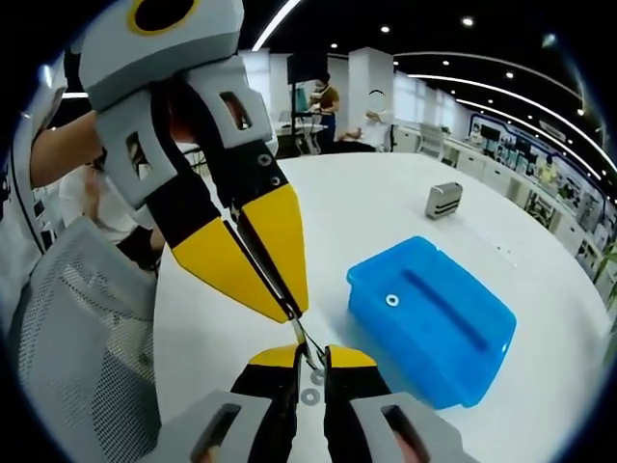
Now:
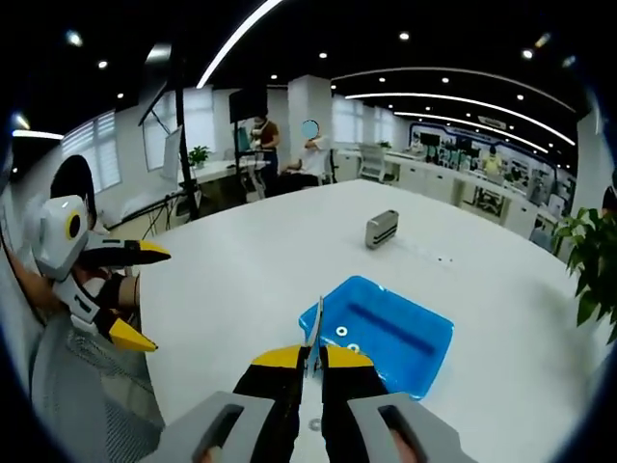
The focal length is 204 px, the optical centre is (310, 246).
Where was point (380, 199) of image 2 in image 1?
[441, 174]
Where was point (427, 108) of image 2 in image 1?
[490, 101]
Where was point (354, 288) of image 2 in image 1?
[414, 251]
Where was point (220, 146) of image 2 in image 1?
[275, 108]
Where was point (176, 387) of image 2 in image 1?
[180, 333]
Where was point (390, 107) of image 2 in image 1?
[453, 93]
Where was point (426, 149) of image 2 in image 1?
[485, 143]
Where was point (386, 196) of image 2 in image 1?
[447, 172]
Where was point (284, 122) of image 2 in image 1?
[344, 91]
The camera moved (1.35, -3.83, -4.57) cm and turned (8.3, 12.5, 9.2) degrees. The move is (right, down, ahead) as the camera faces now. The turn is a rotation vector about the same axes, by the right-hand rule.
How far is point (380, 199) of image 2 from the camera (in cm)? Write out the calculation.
Same point in image 1: (441, 174)
Lens distortion: too large to triangulate
Depth by eye ≈ 80.7 cm
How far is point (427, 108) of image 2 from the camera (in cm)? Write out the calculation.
Same point in image 1: (490, 101)
Lens distortion: too large to triangulate
Depth by eye ≈ 432.5 cm
